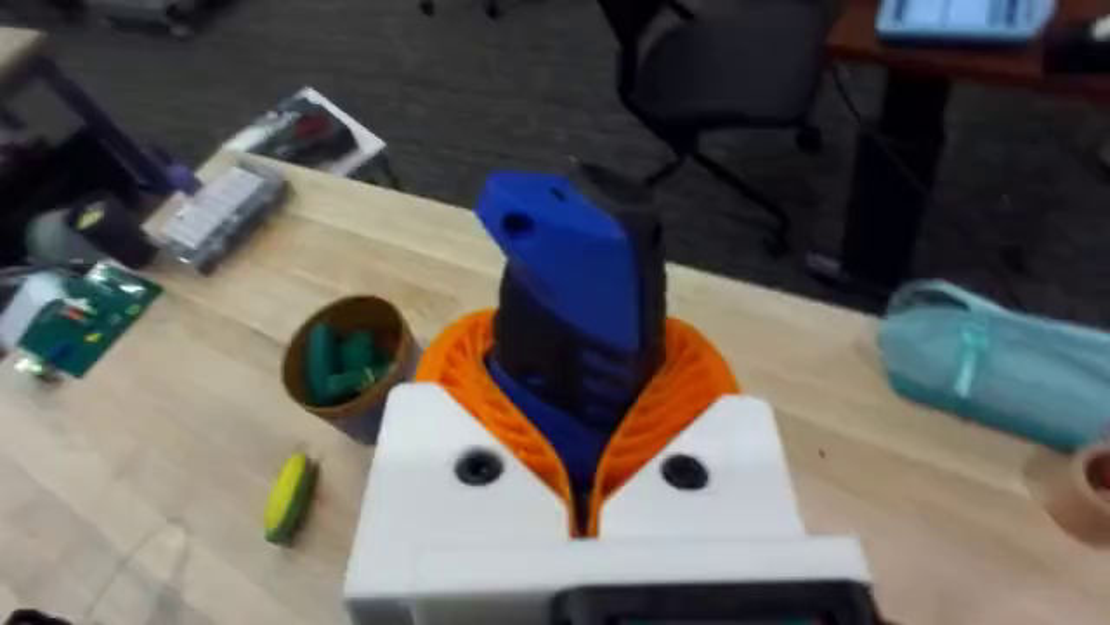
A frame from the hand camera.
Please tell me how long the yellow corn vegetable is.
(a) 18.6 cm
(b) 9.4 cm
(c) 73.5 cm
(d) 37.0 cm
b
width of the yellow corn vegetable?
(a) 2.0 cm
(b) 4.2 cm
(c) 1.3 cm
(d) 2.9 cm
b
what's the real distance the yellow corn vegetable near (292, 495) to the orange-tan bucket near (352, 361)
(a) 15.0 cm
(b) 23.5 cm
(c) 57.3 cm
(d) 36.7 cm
a
